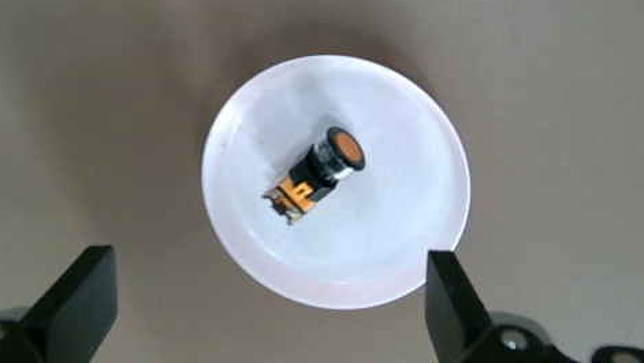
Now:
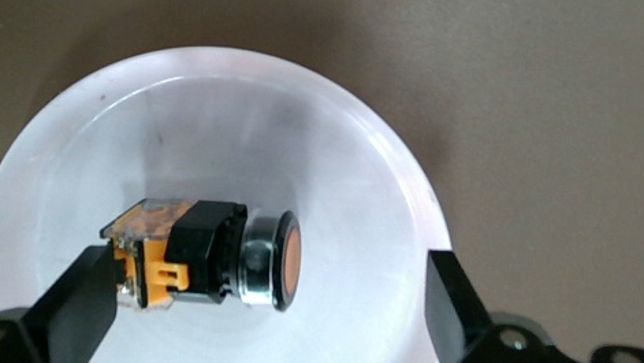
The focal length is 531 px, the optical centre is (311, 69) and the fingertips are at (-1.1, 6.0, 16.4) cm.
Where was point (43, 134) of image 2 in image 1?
[214, 178]
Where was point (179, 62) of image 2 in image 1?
[238, 102]
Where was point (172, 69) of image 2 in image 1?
[238, 107]
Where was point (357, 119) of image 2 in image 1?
[333, 63]
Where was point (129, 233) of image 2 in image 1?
[274, 188]
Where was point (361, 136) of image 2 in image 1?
[342, 68]
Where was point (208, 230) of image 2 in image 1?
[302, 161]
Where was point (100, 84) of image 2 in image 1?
[216, 138]
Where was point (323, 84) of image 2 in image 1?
[304, 60]
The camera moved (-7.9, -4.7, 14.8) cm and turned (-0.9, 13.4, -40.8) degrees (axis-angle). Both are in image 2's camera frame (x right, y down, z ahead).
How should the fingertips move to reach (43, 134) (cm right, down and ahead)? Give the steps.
In image 1: (214, 178)
Lens distortion: small
Corrected for the turn = (214, 178) rotated by (0.9, -13.4, 40.8) degrees = (37, 37)
Disparity in y = 37 − 134 = -97 px
Pixels from centre = 37 − 69 = -32 px
Depth = (focal length × move down − pixels from centre × move ahead) ÷ disparity = (531 × (-4.7) − (-32) × 14.8) ÷ (-97) = (-2495.7 − (-473.6)) ÷ (-97) = -2022.1 ÷ (-97) = 20.8 cm
Right of the camera = (x − centre x) × depth ÷ focal length = (43 − 311) × 20.8 ÷ 531 = -10.5 cm
Down from the camera = (y − centre y) × depth ÷ focal length = (134 − 69) × 20.8 ÷ 531 = 2.5 cm
Offset = (right, down, depth) − fingertips = (-10.5, 2.5, 20.8) − (-1.1, 6.0, 16.4) = (-9.4, -3.5, 4.4) cm
Between the fingers? no
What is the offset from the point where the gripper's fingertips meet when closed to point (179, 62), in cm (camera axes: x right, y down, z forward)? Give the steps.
In image 1: (238, 102)
Lens distortion: small
Corrected for the turn = (238, 102) rotated by (0.9, -13.4, 40.8) degrees = (114, -7)
Disparity in y = -7 − 62 = -69 px
Pixels from centre = -7 − 69 = -76 px
Depth = (focal length × move down − pixels from centre × move ahead) ÷ disparity = (531 × (-4.7) − (-76) × 14.8) ÷ (-69) = (-2495.7 − (-1124.8)) ÷ (-69) = -1370.9 ÷ (-69) = 19.9 cm
Right of the camera = (x − centre x) × depth ÷ focal length = (179 − 311) × 19.9 ÷ 531 = -4.9 cm
Down from the camera = (y − centre y) × depth ÷ focal length = (62 − 69) × 19.9 ÷ 531 = -0.3 cm
Offset = (right, down, depth) − fingertips = (-4.9, -0.3, 19.9) − (-1.1, 6.0, 16.4) = (-3.8, -6.3, 3.5) cm
Between the fingers? no
